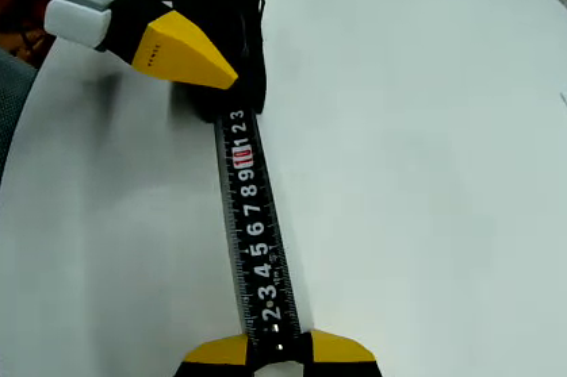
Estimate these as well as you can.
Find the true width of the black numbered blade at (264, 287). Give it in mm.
22
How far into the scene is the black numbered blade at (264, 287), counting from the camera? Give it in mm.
114
